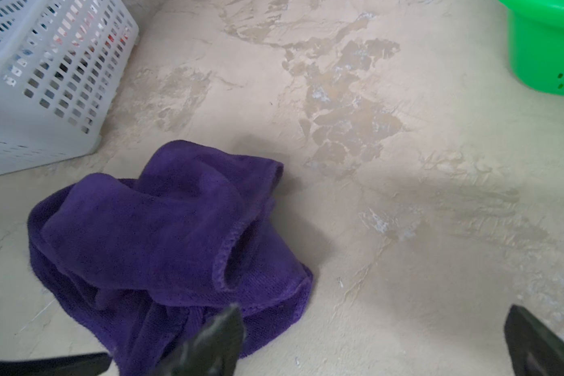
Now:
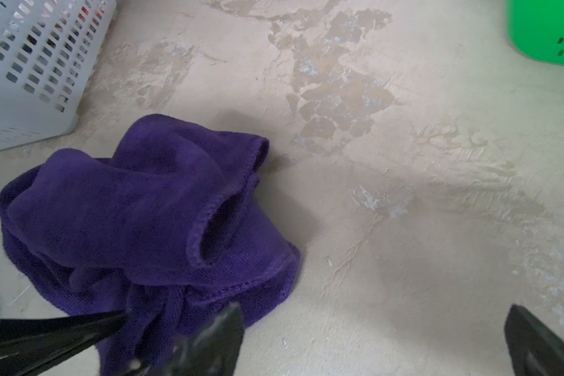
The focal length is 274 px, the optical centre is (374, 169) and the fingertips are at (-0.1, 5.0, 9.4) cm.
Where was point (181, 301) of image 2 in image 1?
[200, 321]
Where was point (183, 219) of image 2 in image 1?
[209, 245]
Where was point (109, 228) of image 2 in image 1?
[139, 252]
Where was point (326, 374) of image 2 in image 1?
out of view
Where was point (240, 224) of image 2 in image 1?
[258, 248]
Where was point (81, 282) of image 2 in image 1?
[106, 300]
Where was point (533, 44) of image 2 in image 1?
[534, 77]
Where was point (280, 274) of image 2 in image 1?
[295, 295]
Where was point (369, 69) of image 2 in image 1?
[378, 97]
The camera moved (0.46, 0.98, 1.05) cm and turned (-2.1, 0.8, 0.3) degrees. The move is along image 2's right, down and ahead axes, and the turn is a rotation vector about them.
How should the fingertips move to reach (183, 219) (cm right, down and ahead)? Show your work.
In image 1: (209, 245)
Lens distortion: small
With the camera's turn undone = (209, 245) rotated by (2.1, -0.8, -0.3) degrees = (206, 236)
Disparity in x = 206 - 183 = 23 px
Pixels from centre = 206 - 374 = -168 px
Depth = (focal length · move right - pixels from centre · move ahead) / disparity = (274 · 0.46 - (-168) · 1.05) / 23 = (126.04 - (-176.4)) / 23 = 302.44 / 23 = 13.1 cm
Right of the camera ≈ -9.2 cm
Down from the camera ≈ 2.2 cm
Offset = (right, down, depth) - fingertips = (-9.2, 2.2, 13.1) - (-0.1, 5.0, 9.4) = (-9.1, -2.8, 3.7) cm
Would the fingertips close on that exact spot? no
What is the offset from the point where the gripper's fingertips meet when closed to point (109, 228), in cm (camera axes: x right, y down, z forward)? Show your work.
In image 1: (139, 252)
Lens distortion: small
With the camera's turn undone = (139, 252) rotated by (2.1, -0.8, -0.3) degrees = (135, 243)
Disparity in x = 135 - 109 = 26 px
Pixels from centre = 135 - 374 = -239 px
Depth = (focal length · move right - pixels from centre · move ahead) / disparity = (274 · 0.46 - (-239) · 1.05) / 26 = (126.04 - (-250.95)) / 26 = 376.99 / 26 = 14.5 cm
Right of the camera ≈ -14.1 cm
Down from the camera ≈ 2.9 cm
Offset = (right, down, depth) - fingertips = (-14.1, 2.9, 14.5) - (-0.1, 5.0, 9.4) = (-14.0, -2.1, 5.1) cm
Would the fingertips close on that exact spot? no
